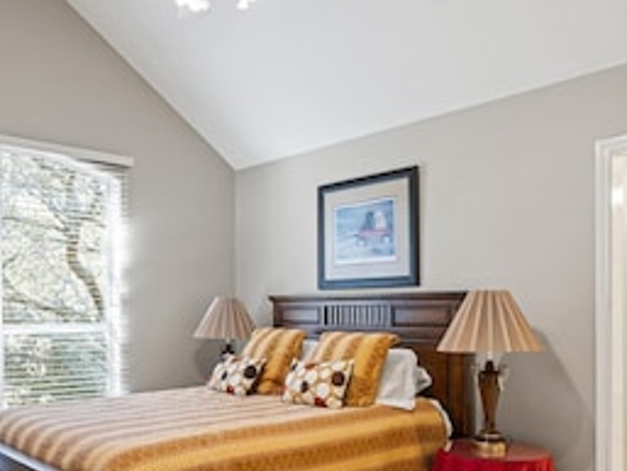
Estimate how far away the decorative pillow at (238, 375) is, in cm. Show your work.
Endpoints: (210, 375), (262, 375)
Physical size ≈ 32.5 cm
Size in the image = 262 − 210 = 52 px
Focal length ≈ 680 px
Depth = focal length × physical size ÷ size in the image = 680 × 32.5 ÷ 52 = 425.0 cm
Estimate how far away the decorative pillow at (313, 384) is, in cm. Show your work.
Endpoints: (283, 383), (349, 383)
Physical size ≈ 36.3 cm
Size in the image = 349 − 283 = 66 px
Depth = focal length × physical size ÷ size in the image = 680 × 36.3 ÷ 66 = 374.0 cm
